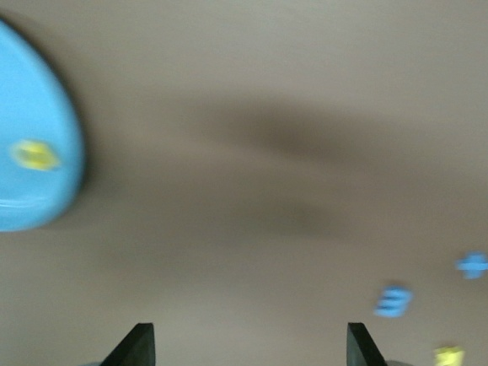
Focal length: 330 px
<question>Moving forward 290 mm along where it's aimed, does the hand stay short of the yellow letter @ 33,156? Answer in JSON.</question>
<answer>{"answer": false}</answer>
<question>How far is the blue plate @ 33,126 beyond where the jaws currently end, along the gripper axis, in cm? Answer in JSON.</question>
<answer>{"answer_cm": 12.6}</answer>
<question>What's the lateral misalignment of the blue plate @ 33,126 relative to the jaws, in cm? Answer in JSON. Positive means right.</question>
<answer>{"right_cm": -19.6}</answer>
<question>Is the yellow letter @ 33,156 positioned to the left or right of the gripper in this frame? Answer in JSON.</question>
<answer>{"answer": "left"}</answer>
